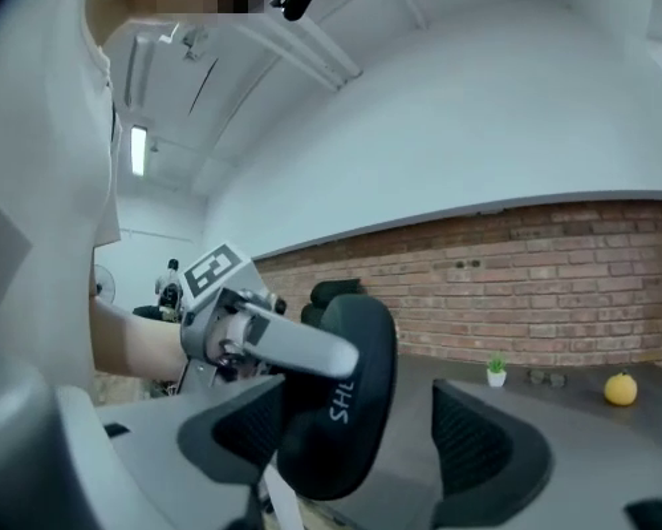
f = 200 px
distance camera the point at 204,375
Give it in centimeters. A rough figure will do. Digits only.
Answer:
13
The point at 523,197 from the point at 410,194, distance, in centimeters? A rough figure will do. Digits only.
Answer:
48
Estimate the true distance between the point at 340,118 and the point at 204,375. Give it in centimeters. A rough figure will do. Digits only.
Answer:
166
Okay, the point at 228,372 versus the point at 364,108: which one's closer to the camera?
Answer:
point at 228,372
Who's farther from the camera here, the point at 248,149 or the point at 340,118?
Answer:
point at 248,149
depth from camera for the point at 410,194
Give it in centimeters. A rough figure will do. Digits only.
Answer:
86
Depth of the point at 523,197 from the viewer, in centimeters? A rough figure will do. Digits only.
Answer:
53
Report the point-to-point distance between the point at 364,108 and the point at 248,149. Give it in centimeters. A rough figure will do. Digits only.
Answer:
204
